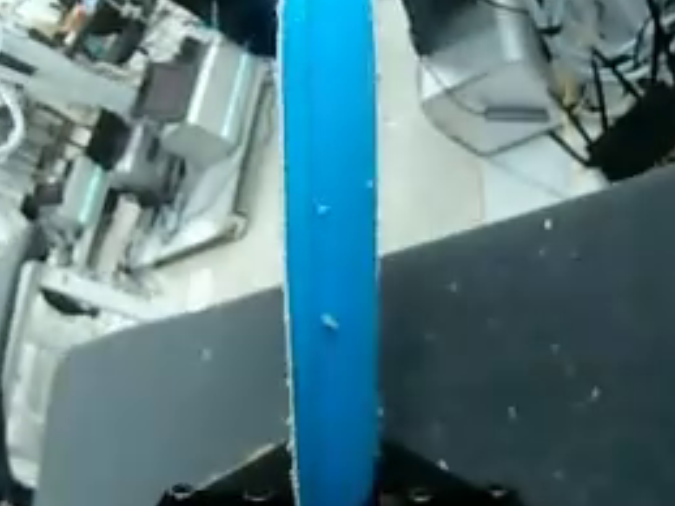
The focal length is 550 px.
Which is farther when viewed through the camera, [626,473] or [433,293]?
[433,293]

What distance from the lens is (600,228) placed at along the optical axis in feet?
0.601

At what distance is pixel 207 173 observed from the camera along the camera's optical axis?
6.699 feet

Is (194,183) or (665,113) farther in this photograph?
(194,183)

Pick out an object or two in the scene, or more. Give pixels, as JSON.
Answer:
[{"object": "insole", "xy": [329, 233]}]

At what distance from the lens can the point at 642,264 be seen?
0.547 feet

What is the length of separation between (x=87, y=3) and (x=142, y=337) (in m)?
2.234

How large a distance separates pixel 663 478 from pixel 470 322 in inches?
3.85

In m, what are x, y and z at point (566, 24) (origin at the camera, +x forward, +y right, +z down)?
(0.782, 0.370, -0.369)

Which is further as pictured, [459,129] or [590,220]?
[459,129]

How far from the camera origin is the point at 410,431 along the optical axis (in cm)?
21.3

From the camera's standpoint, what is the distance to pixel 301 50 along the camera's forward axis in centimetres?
7.1

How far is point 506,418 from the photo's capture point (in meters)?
0.185

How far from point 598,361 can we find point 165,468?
11.22 inches

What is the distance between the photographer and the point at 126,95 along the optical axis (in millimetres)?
2019

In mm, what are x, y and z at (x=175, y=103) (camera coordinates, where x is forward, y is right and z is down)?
(1837, -571, -528)

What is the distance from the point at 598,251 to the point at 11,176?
4.267 meters

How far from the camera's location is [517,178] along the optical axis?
1.008 meters
